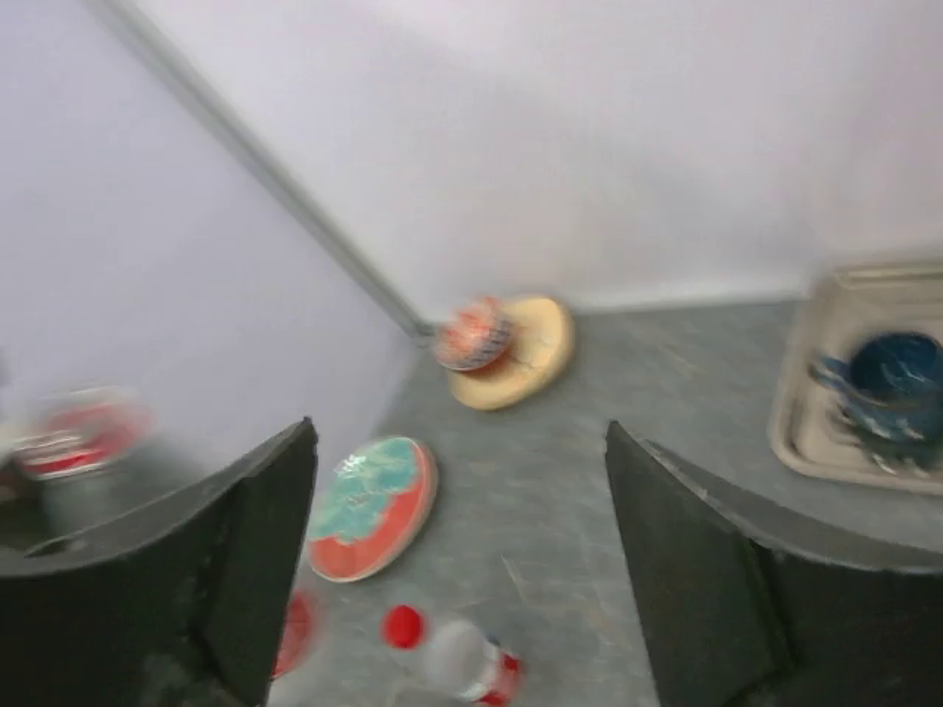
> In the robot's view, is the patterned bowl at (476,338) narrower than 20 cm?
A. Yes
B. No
A.
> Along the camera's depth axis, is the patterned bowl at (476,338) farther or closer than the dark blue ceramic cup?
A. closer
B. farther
B.
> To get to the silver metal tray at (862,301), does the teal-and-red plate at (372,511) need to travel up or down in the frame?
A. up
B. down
A.
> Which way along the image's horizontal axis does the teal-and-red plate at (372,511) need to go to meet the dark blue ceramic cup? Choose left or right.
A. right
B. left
A.
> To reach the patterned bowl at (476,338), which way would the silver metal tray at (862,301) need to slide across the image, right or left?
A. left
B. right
A.
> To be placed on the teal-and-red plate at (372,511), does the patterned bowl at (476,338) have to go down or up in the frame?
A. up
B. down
B.
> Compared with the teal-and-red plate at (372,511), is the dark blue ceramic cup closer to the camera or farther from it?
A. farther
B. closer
B.
